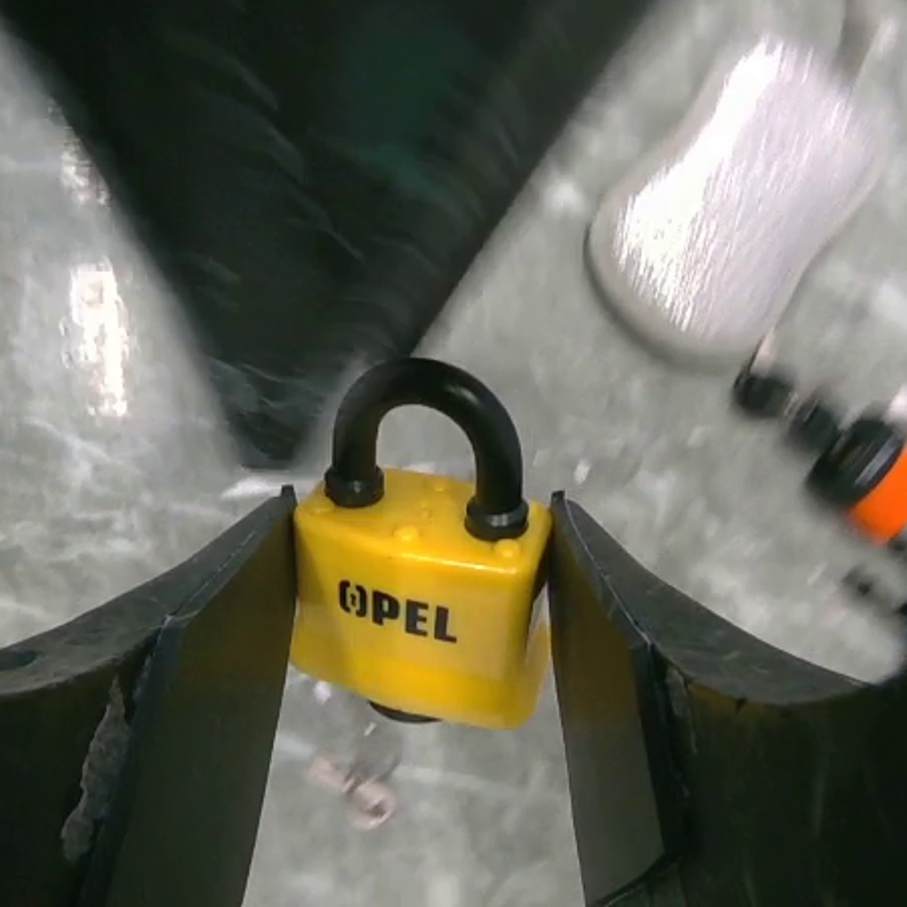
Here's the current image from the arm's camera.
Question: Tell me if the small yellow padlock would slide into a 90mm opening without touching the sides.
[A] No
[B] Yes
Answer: [B]

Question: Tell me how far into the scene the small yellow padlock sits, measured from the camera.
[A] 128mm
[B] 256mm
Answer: [A]

